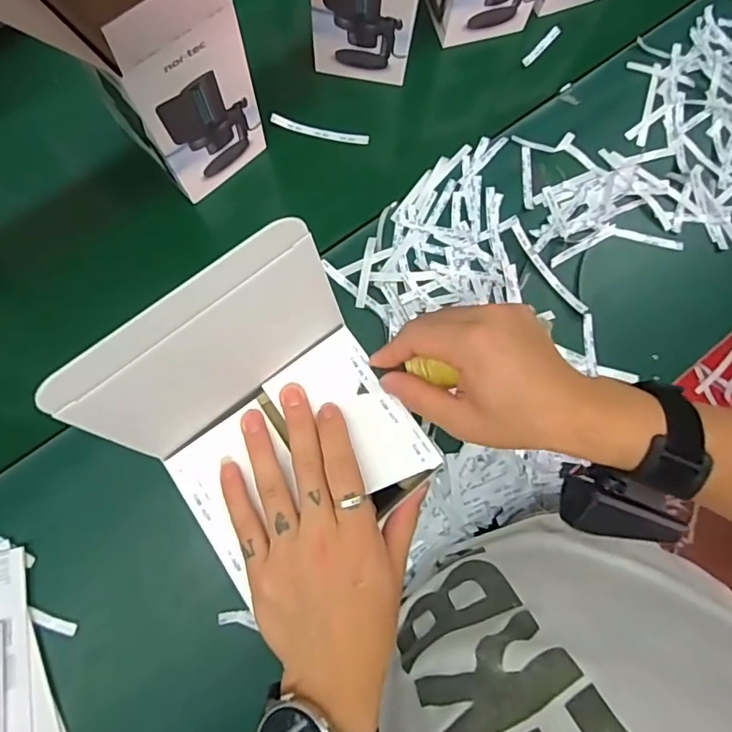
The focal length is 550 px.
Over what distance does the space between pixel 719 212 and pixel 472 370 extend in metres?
0.53

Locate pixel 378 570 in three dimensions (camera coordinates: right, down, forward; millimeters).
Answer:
(7, 113, 340)

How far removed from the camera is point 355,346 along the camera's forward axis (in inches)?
14.60

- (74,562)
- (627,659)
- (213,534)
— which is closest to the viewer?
(627,659)

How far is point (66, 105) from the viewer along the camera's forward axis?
0.75 m

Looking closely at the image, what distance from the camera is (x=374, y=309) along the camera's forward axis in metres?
0.61

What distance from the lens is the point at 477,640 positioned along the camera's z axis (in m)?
0.38

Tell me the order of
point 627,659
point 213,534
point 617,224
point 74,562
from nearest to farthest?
point 627,659, point 213,534, point 74,562, point 617,224

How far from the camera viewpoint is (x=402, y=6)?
53.0 centimetres

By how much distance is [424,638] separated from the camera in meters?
0.43

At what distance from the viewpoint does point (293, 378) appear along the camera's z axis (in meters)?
0.37

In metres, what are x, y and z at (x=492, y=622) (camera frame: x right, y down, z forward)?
(0.081, 0.158, 0.385)

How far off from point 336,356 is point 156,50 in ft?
0.93

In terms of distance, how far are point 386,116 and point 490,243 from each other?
0.31 m

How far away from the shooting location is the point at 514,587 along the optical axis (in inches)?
16.08

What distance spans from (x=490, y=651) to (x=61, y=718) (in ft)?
1.42

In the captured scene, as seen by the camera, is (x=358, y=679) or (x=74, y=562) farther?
(x=74, y=562)

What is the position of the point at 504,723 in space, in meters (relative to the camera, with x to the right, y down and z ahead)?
(0.074, 0.186, 0.330)

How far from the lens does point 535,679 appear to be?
0.33m

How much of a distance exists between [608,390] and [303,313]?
196 millimetres

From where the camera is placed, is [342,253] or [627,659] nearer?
[627,659]

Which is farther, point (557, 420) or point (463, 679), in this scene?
point (463, 679)

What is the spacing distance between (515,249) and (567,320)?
99mm
